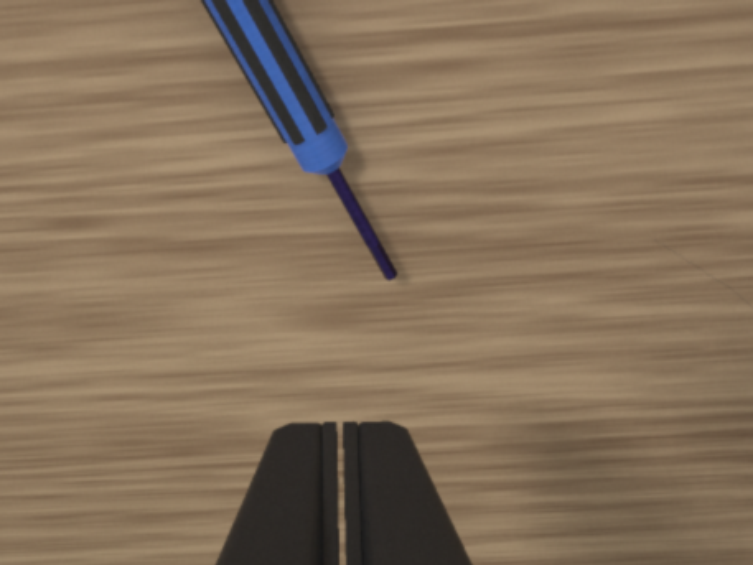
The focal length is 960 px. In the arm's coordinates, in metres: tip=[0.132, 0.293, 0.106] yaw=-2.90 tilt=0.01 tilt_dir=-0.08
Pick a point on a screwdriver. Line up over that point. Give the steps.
Screwdriver: pixel (292, 99)
Spot straight below the gripper: (339, 157)
Error right in the image ≈ -0.009 m
Error up in the image ≈ 0.013 m
Image right, in the arm's axes = (cos(yaw), sin(yaw)) = (cos(-2.90), sin(-2.90)) = (-0.971, -0.239)
Image up, in the arm's axes = (-sin(yaw), cos(yaw)) = (0.239, -0.971)
Move = error right · image right + error up · image up = -0.009 · (-0.971, -0.239) + 0.013 · (0.239, -0.971) = (0.012, -0.010) m
Goal = tip + move = (0.132, 0.293) + (0.012, -0.010) = (0.144, 0.283) m
Distance to move = √(0.012² + (-0.010)²) = 0.016 m
Already lined up (within 0.02 m)? 0.016 < 0.02, so yes
